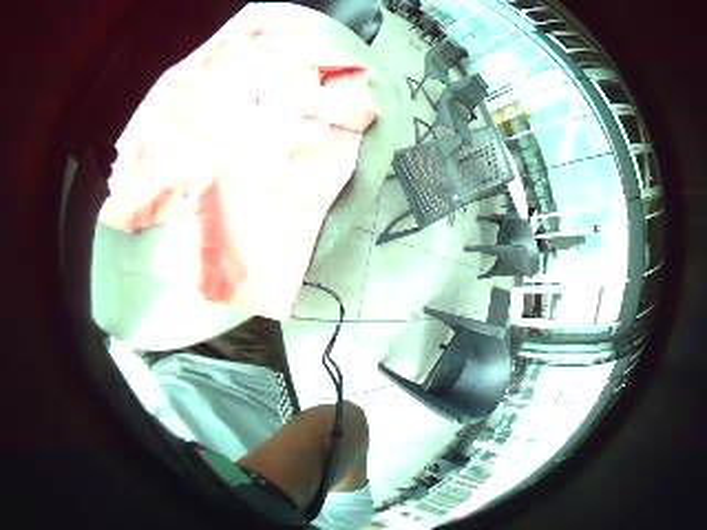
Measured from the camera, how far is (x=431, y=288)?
4.866 feet

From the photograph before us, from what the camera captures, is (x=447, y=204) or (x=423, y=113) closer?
(x=447, y=204)

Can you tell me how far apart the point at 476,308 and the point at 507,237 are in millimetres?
1075

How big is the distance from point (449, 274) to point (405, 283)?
66.2 centimetres

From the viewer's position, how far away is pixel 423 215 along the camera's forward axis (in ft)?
2.68

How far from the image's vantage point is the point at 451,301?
1.67m

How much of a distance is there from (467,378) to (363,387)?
2.862 ft

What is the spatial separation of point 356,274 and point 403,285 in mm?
439

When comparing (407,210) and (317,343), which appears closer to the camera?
(317,343)

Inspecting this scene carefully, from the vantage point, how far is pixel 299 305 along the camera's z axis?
3.026ft

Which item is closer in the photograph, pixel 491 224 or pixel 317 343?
pixel 317 343

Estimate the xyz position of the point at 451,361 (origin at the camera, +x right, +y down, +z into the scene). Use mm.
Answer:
(672, 847, 947)

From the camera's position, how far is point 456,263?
67.09 inches

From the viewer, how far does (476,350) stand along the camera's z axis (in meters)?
1.06

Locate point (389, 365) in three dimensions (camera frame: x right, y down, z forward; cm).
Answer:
(28.3, 106.0, 124.2)

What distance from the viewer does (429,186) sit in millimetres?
821

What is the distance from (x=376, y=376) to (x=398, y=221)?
50.82 inches

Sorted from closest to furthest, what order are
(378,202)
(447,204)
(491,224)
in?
(447,204) → (378,202) → (491,224)

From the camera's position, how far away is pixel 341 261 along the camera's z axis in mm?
1058

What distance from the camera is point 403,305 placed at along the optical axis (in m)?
1.30

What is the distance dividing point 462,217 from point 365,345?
1727mm

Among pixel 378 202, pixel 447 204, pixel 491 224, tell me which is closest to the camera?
pixel 447 204

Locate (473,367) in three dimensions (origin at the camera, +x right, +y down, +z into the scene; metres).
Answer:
(0.960, 1.036, 1.004)
